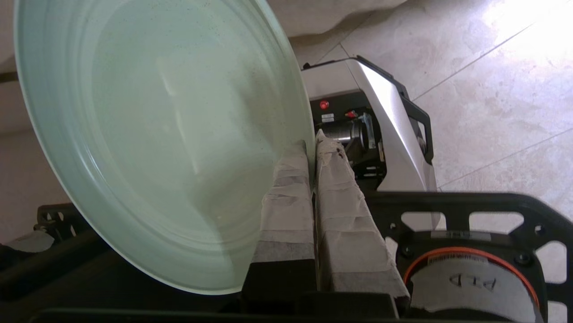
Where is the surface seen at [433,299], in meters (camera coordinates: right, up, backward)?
(0.100, -0.094, -0.198)

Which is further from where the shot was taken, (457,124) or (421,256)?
(457,124)

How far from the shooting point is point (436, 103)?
3.344 feet

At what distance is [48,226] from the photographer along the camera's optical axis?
0.562 metres

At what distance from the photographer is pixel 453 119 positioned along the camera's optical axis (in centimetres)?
101.6

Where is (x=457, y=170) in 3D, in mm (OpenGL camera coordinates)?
(631, -27, -1071)

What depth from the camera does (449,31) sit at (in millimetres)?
927

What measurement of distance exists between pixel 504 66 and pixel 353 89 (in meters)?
0.479

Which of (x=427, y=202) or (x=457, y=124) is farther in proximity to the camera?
(x=457, y=124)

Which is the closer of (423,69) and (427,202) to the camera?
(427,202)

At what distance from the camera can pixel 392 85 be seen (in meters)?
0.876

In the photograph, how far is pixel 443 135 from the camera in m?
1.049

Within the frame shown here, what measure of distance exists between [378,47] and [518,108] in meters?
0.493

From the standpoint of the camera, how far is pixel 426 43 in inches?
38.08

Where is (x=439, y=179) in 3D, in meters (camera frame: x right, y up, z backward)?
(0.583, -0.062, -1.109)

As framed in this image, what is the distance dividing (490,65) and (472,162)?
33.6 cm

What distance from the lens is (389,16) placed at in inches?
38.76

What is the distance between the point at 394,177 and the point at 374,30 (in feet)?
1.719

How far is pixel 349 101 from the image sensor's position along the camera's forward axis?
947mm

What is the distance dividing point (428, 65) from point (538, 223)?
2.973 feet

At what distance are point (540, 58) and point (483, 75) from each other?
14.2 cm
